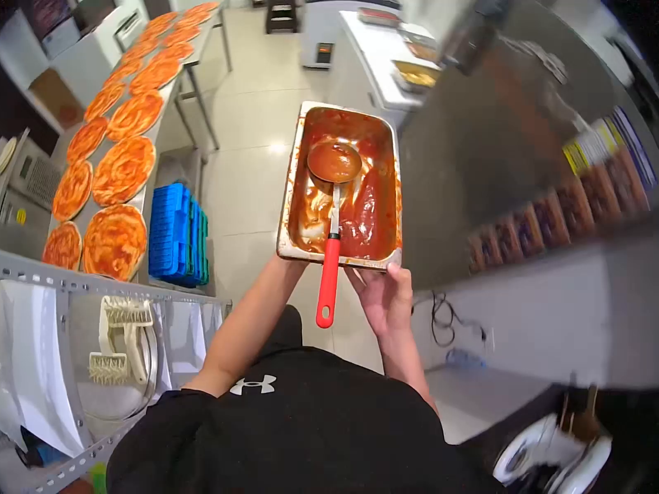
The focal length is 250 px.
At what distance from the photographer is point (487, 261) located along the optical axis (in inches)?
18.68

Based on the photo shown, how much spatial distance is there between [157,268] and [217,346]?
0.607 meters

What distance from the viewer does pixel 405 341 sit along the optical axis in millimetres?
315

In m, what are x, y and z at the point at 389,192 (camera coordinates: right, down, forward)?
(0.086, -0.078, 0.349)

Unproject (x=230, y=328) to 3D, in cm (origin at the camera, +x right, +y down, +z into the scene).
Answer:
(-13.6, 11.1, 31.6)

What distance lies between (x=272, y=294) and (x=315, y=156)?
0.730 ft

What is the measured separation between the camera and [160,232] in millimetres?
753

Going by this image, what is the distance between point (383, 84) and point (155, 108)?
83.4 centimetres

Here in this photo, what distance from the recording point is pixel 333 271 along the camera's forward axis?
285mm

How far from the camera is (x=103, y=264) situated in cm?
47.9

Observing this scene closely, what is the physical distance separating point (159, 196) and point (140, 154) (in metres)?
0.230

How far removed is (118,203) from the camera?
523mm

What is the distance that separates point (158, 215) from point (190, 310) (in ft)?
1.200

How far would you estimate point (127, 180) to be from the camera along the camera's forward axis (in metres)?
0.546

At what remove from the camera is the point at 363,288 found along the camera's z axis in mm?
370

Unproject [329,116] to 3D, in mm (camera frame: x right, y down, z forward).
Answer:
(3, -218, 382)

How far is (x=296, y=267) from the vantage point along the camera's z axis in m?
0.366

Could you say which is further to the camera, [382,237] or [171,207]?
[171,207]

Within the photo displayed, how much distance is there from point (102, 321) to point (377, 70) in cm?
118.2
